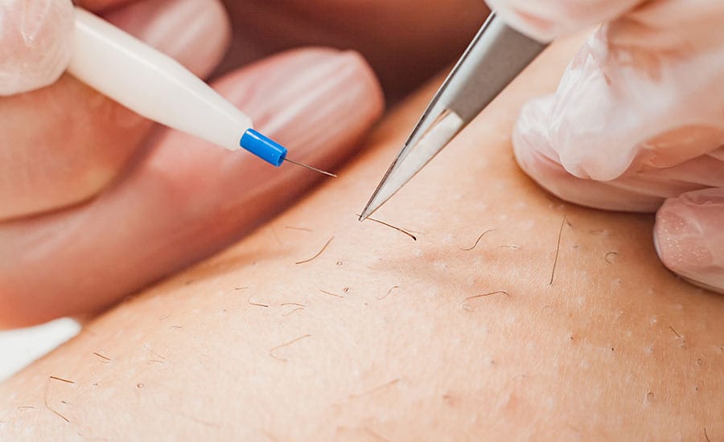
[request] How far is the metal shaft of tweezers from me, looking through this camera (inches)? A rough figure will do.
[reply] 3 inches.
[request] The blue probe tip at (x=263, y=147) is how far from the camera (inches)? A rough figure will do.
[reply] 4 inches.
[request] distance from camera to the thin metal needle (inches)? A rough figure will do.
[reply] 4 inches.
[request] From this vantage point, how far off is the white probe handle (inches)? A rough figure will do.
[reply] 4 inches.
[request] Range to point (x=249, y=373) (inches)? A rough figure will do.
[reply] 4 inches.
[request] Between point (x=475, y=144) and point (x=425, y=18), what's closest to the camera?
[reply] Point (x=475, y=144).
